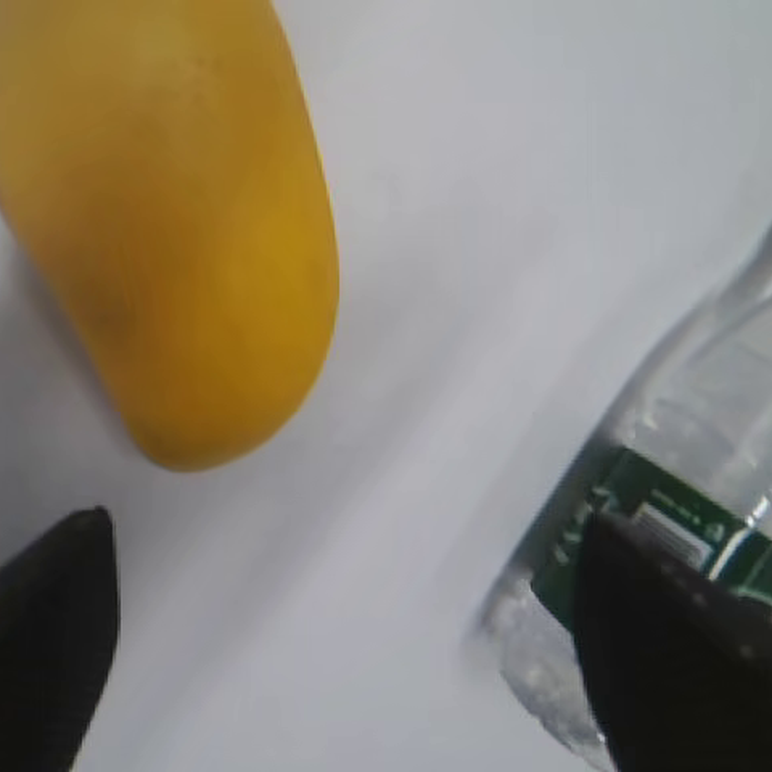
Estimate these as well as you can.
Should I advise someone starting from the bottle seen at [714, 451] to search to the right in the image for the mango?
No.
If the arm reached for the image centre instead of the mango, which way would it be off from the mango, right or left?
Right.
To bring the camera into contact with one of the bottle seen at [714, 451] or the mango, which needs more travel?
The bottle.
If the camera may only move in a straight line, which of the mango or the bottle seen at [714, 451] is the longer trip to bump?
The bottle.
Which is nearer to bumping into the bottom border of the picture: the bottle seen at [714, 451] or the mango?
The bottle.
Which side of the bottle seen at [714, 451] would you tap to send it toward the middle of the picture, left or right?
Right.
